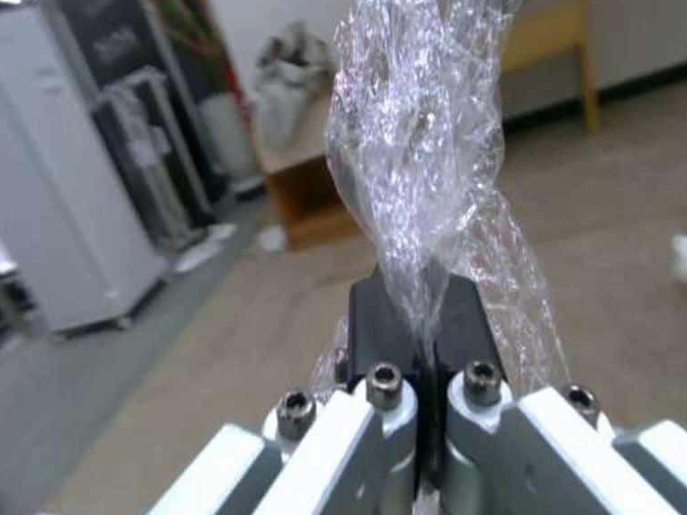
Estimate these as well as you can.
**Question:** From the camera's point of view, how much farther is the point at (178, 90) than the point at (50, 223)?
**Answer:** about 0.68 m

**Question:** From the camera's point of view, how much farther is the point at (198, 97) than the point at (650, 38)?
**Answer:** about 1.19 m

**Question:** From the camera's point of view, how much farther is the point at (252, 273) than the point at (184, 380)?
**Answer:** about 0.44 m

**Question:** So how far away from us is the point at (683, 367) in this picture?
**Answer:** about 0.75 m

